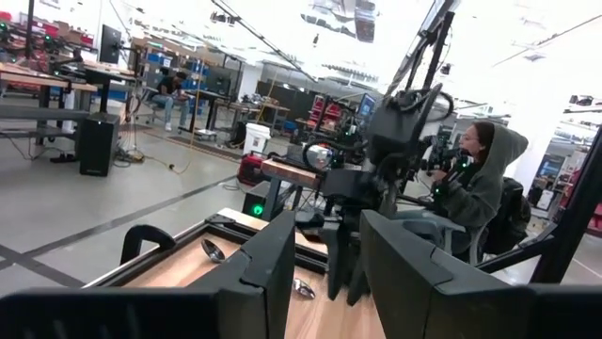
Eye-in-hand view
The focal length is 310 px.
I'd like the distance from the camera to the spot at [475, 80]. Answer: The spot at [475, 80] sits about 4.7 metres away.
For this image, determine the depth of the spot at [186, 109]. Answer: Around 5.4 metres.
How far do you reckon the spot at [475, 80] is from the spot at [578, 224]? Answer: That's roughly 4.9 metres.
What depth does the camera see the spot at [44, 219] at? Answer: Looks like 2.1 metres.
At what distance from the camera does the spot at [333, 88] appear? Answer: I'd say 5.3 metres.
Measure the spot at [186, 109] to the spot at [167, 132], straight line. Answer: 0.5 metres
